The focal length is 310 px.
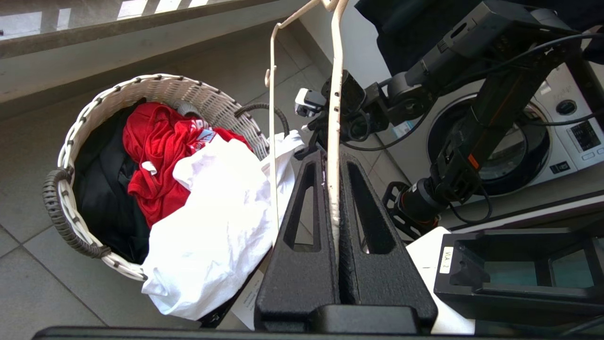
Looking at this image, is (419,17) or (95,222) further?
(419,17)

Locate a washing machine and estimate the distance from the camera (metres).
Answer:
(543, 132), 1.261 metres

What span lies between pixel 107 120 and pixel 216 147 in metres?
0.21

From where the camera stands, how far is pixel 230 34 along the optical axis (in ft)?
3.69

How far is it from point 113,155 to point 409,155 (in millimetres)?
1418

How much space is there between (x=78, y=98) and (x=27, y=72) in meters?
0.19

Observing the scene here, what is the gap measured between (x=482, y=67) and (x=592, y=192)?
129.8cm

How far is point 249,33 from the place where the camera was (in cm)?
124.7

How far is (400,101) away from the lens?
0.52 m

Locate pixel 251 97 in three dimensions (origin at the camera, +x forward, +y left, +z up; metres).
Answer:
(1.184, 0.196, 0.298)

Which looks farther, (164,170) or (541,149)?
(541,149)

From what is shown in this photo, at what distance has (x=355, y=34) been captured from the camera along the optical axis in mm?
1406

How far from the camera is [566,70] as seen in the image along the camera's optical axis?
112.2cm

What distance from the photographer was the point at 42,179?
0.67 metres

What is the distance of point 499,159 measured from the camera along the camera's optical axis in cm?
142.4

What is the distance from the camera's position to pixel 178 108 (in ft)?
2.08

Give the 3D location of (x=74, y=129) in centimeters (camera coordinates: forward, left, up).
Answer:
(44.5, 33.3, 6.6)

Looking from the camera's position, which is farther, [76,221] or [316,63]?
[316,63]
